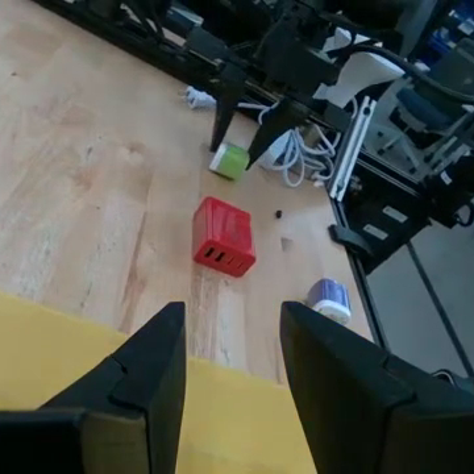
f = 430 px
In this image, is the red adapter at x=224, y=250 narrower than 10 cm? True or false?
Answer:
True.
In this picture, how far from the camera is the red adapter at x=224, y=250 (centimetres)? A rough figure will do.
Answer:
33 cm.
